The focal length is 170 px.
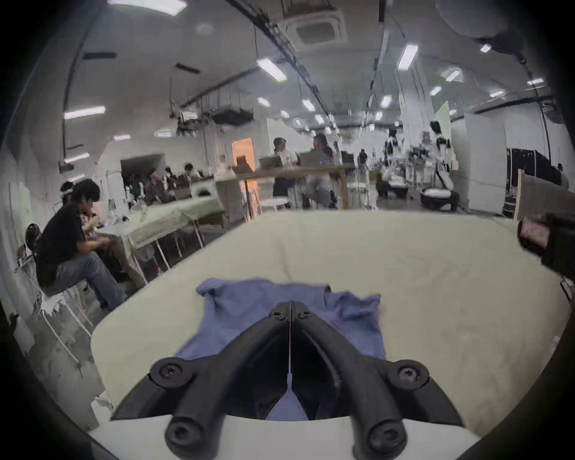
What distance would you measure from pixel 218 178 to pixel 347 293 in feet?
7.518

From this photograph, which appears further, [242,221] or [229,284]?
[242,221]

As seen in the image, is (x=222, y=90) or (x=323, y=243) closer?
(x=323, y=243)

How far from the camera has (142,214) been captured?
106.1 cm

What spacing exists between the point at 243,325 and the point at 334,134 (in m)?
8.610

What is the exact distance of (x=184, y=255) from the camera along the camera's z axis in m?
1.660

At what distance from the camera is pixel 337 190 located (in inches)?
97.78

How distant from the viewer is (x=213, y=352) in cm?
22.8

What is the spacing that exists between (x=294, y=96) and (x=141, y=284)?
27.637 ft

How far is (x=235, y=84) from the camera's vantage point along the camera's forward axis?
5.418 metres

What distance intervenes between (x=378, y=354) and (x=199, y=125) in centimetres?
812.8

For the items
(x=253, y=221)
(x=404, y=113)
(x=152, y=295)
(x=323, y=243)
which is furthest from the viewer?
(x=404, y=113)

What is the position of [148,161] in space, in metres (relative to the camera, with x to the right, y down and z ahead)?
(-5.224, -2.592, 4.662)

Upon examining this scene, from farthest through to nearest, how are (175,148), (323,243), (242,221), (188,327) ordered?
(175,148), (242,221), (323,243), (188,327)

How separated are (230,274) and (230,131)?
26.189ft

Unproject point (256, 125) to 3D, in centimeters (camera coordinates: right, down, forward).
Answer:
(-132.3, -433.8, 614.6)

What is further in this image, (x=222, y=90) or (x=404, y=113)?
(x=222, y=90)

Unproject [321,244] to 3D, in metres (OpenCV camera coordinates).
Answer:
(0.118, 0.049, 0.602)

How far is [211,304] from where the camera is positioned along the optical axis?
329 millimetres

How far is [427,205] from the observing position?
222.3 centimetres

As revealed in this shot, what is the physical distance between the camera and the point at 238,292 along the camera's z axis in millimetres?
356

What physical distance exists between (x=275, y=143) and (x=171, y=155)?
5.336m

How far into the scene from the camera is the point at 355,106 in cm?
623.8
